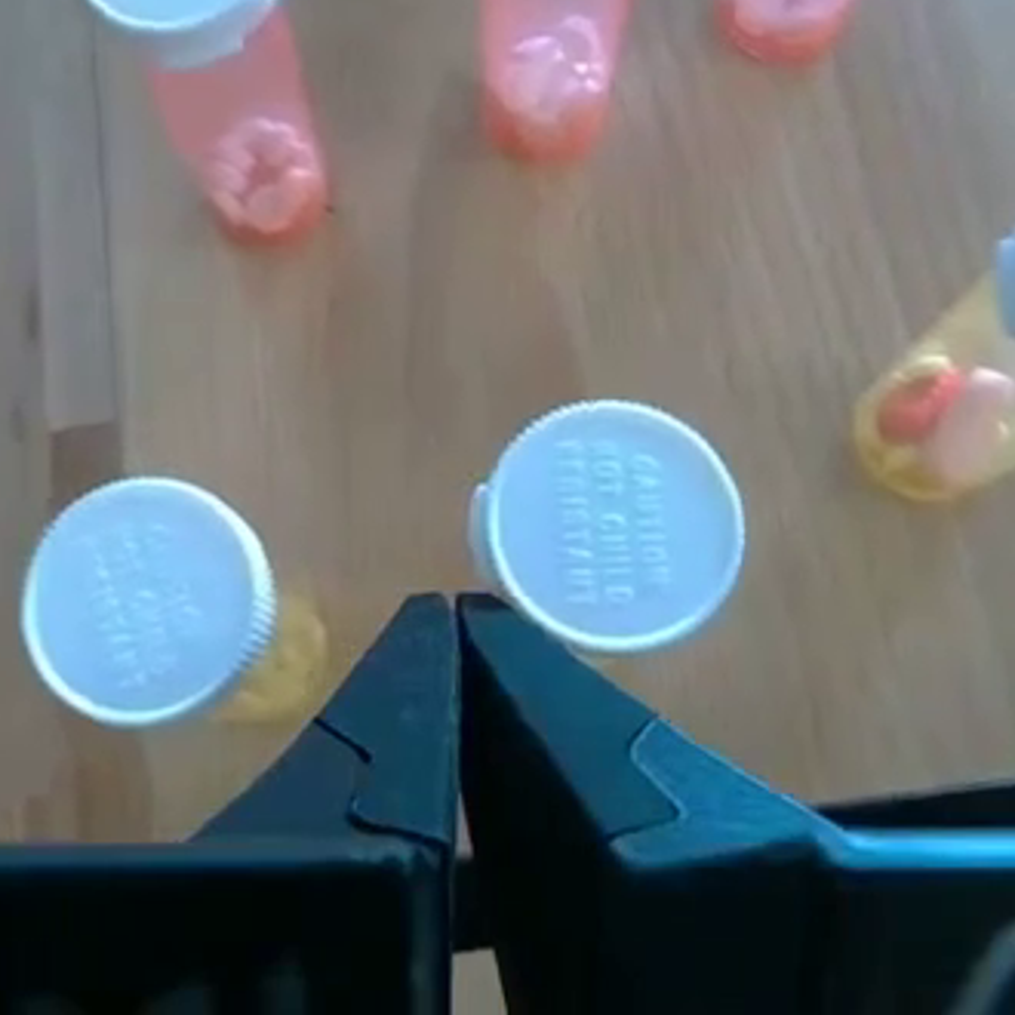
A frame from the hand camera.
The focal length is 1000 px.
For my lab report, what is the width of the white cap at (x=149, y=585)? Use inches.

1.0 in

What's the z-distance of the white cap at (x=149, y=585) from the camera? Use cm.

10.5 cm

